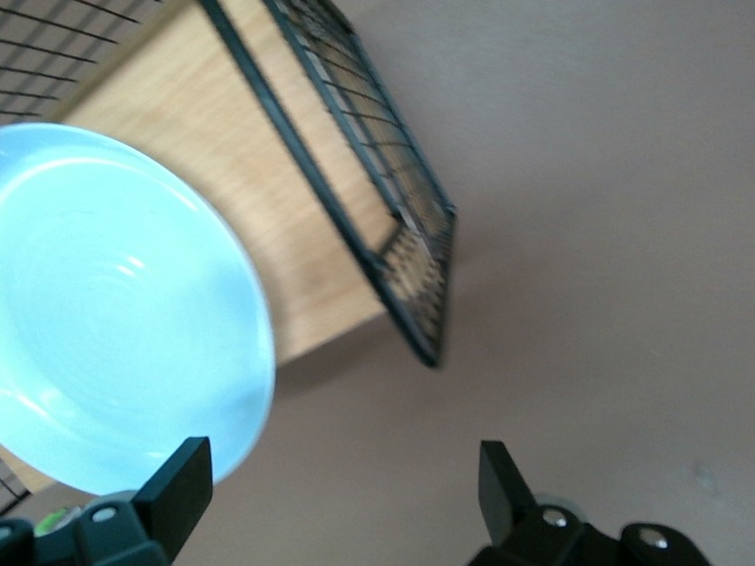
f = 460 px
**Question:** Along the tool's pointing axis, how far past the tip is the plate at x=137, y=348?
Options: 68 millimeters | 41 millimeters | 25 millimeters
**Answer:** 68 millimeters

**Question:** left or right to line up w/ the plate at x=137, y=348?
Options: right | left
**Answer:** left

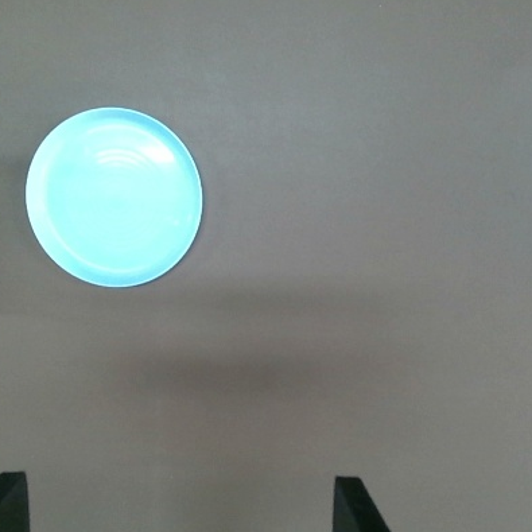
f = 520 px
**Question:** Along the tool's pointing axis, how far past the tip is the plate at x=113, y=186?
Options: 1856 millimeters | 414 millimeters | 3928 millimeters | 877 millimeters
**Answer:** 414 millimeters

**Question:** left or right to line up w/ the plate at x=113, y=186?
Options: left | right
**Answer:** left

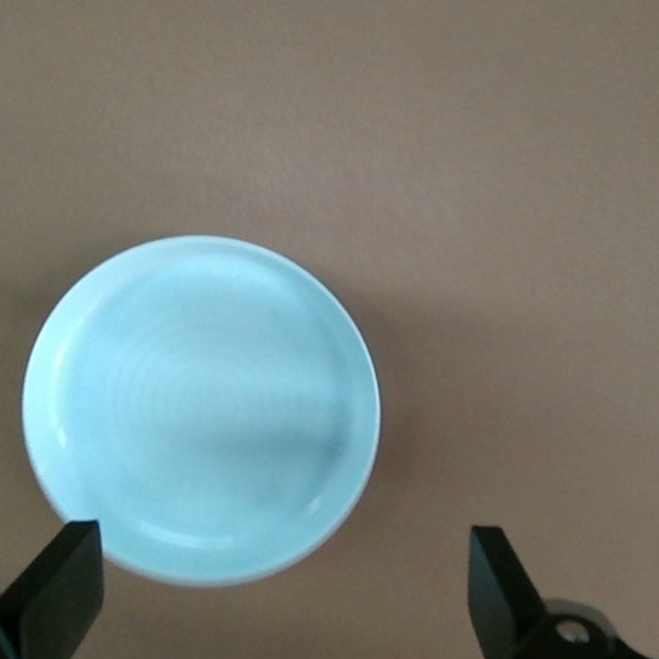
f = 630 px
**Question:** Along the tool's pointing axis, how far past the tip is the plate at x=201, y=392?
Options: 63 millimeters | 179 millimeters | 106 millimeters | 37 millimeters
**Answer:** 179 millimeters

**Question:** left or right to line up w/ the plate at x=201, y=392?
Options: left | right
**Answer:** left

